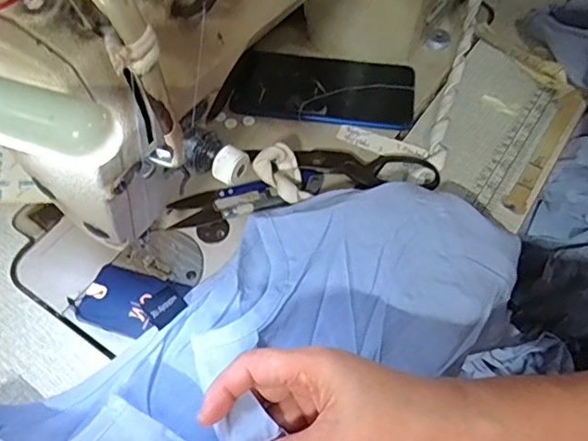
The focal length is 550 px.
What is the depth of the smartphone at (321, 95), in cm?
48.4
